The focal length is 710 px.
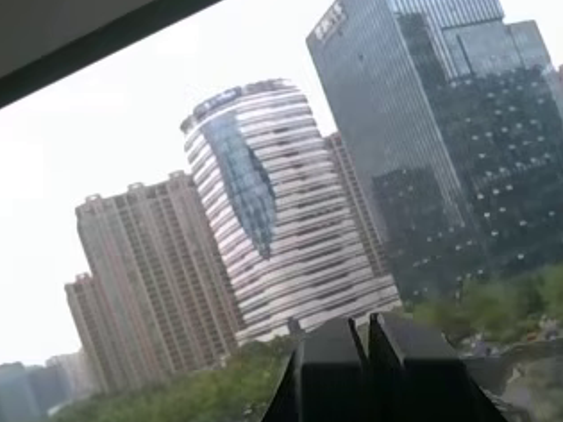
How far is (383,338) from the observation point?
0.284ft

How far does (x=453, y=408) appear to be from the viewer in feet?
0.230

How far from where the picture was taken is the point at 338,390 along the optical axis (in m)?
0.073

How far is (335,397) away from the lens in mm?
72

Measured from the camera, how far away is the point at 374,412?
7.1cm
